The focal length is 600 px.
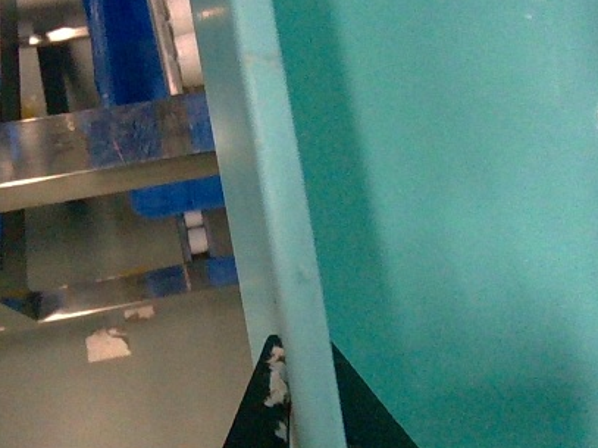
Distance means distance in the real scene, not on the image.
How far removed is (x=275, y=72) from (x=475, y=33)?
0.136m

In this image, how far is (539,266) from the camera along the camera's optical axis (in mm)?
179

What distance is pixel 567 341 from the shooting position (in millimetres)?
179

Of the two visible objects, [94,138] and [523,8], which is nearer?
[523,8]

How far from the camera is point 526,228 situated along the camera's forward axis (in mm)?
178

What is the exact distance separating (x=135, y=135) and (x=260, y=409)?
0.871 feet

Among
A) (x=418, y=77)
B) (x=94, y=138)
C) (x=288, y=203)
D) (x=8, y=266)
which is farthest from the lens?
(x=8, y=266)

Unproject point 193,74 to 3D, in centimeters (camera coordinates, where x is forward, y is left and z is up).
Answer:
(34.8, 6.4, 9.0)

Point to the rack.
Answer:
(13, 157)

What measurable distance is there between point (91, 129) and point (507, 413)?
242 mm

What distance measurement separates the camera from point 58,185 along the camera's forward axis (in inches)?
12.09

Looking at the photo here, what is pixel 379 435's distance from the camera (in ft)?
0.236

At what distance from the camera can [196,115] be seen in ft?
1.079

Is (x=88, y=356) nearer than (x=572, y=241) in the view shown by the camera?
No

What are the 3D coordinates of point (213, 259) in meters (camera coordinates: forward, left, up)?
(0.712, 0.105, -0.042)

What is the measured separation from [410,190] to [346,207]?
0.065ft

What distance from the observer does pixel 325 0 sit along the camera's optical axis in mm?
168

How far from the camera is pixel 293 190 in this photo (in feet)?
0.211
